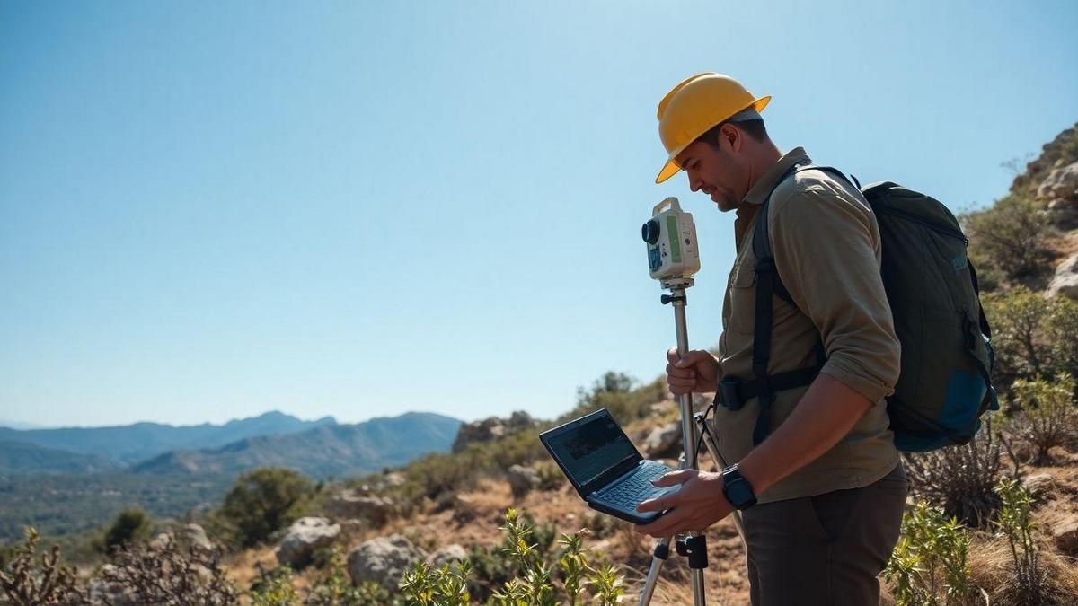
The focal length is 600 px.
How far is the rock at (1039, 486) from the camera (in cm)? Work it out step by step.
Endpoints: (1023, 486), (1056, 486)
Actual span ≈ 20.7 cm
Span in pixels = 1056 − 1023 = 33 px
Depth = focal length × actual span / span in pixels = 600 × 20.7 / 33 = 376.4 cm
